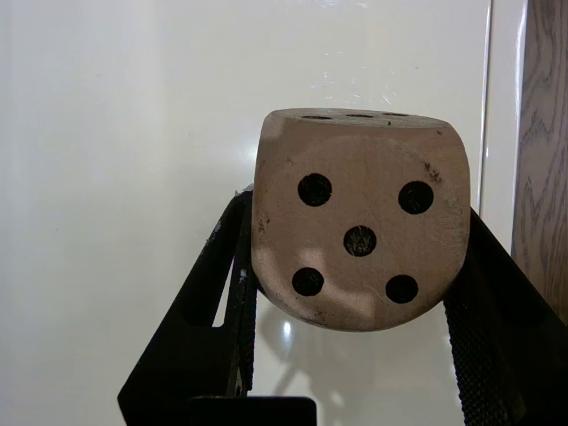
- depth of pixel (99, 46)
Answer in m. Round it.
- 0.25 m
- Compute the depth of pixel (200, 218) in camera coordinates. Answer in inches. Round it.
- 10 in
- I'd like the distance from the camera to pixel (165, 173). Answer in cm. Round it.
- 26 cm
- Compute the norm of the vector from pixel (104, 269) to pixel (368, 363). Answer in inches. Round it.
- 7 in
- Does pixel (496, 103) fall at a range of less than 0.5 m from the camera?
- Yes
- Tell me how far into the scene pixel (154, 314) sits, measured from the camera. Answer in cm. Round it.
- 27 cm
